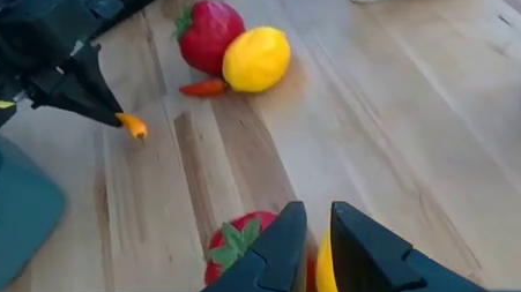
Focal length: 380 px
the yellow fruit at x=259, y=52 physical width: 2.3 inches
the red fruit at x=209, y=25 z-depth: 13.4 inches
